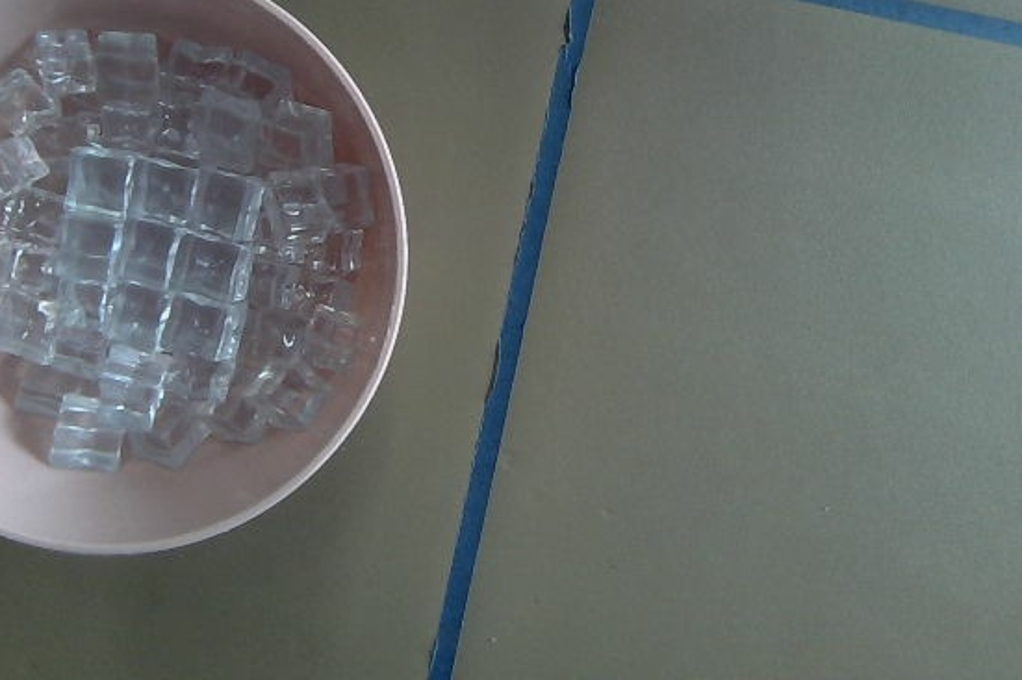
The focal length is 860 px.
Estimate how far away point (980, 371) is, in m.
0.38
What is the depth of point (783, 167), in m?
0.38
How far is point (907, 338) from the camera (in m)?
0.38
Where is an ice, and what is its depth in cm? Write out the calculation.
Location: (17, 100)
Endpoints: (0, 81), (42, 123)
Apparent size = √((42 − 0)² + (123 − 81)²) = 59 px
Actual size ≈ 2.2 cm
Depth = focal length × actual size / apparent size = 860 × 2.2 / 59 = 32.1 cm
